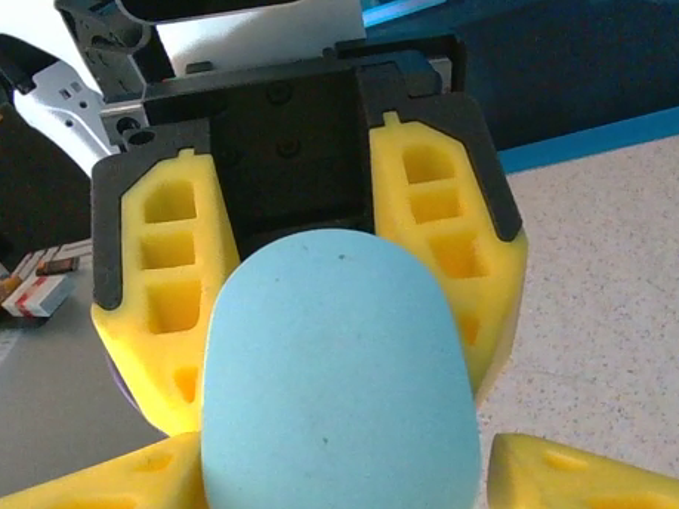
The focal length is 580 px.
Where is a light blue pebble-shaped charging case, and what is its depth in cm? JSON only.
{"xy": [340, 450], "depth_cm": 7.8}
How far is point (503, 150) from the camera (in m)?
0.767
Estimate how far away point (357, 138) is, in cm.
15.0
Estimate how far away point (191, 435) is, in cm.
8.8
